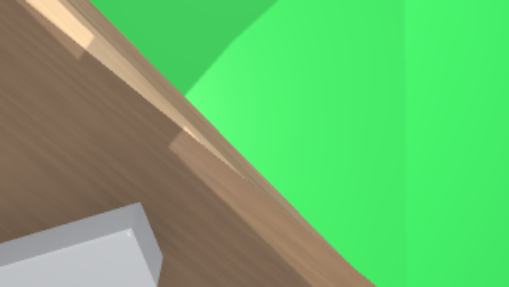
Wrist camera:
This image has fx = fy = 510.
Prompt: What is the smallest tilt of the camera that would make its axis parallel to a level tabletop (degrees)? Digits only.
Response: 68

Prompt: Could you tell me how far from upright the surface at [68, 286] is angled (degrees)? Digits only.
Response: 90

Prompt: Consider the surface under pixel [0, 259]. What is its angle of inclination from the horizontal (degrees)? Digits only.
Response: 89

